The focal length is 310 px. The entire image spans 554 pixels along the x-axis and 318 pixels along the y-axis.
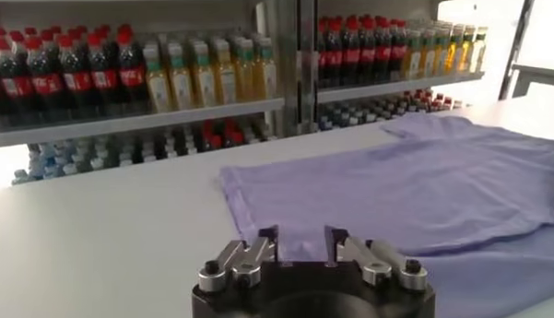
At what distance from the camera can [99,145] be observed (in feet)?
3.496

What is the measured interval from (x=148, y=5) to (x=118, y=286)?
1.136 meters

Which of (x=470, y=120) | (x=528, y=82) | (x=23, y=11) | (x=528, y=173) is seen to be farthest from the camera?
(x=528, y=82)

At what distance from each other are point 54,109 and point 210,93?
438 mm

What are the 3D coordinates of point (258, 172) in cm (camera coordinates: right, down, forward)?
(-2.7, 2.1, 45.2)

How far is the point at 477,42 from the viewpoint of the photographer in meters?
1.278

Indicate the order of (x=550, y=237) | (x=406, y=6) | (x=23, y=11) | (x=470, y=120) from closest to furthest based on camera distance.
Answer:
(x=550, y=237), (x=470, y=120), (x=23, y=11), (x=406, y=6)

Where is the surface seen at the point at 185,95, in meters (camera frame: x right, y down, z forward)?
(-0.287, -0.200, 0.966)

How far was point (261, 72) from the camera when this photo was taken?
1022mm

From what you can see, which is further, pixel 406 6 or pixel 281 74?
pixel 406 6

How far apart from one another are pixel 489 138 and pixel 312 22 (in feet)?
1.876

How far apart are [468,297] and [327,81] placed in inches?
38.27

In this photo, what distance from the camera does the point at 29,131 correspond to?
84.6 cm

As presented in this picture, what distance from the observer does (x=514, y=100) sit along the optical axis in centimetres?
73.5

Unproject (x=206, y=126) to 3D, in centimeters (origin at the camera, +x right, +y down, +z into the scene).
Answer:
(-26.5, -12.0, 114.5)

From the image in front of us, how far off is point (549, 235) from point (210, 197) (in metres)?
0.385

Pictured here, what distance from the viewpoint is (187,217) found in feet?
1.194

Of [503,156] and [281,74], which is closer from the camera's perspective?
[503,156]

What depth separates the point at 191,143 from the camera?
109.1 centimetres

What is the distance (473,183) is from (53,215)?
1.785 feet

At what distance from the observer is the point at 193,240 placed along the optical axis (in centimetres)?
32.9

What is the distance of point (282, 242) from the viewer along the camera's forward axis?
319 millimetres

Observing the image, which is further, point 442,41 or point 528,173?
point 442,41
